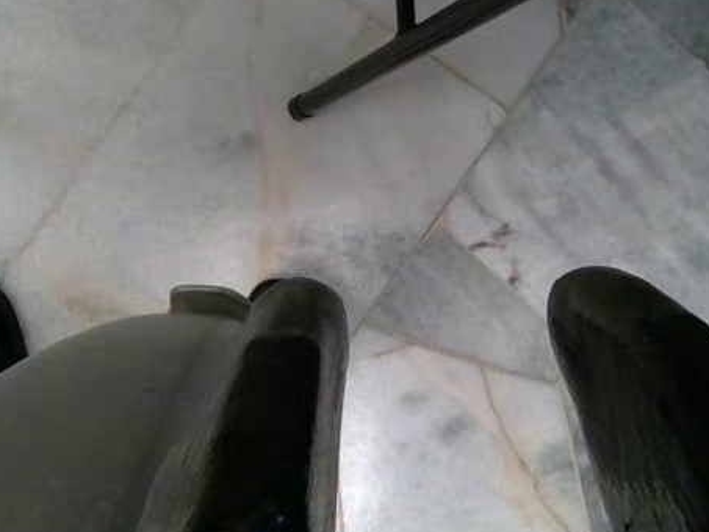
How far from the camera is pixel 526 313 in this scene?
2.148ft

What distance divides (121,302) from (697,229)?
0.599 meters

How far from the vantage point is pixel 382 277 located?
25.46 inches

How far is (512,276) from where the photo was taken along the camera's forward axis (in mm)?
653

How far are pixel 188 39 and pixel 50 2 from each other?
5.35 inches

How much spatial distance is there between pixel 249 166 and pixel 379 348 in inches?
8.87

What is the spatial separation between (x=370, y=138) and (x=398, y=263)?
0.129m

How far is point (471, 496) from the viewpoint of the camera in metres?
0.657

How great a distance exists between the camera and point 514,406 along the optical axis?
0.656 metres

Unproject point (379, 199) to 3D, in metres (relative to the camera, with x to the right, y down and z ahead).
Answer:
(0.025, -0.067, 0.640)

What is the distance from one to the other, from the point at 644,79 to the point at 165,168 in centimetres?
49.5

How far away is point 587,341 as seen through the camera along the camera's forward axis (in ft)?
0.286

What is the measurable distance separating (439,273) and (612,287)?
0.566m

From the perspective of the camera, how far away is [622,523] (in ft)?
0.258

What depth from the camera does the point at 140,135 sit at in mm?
615

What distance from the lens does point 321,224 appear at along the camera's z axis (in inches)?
25.20

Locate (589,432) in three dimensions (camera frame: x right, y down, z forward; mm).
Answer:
(34, 24, 91)

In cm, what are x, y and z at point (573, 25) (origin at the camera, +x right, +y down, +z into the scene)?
(22.4, -24.5, 63.9)
